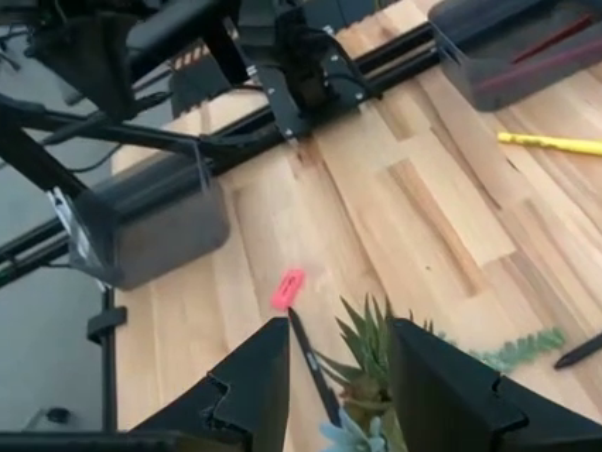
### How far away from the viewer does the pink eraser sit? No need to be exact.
0.53 meters.

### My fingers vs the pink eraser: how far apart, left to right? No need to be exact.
My estimate is 0.02 meters left.

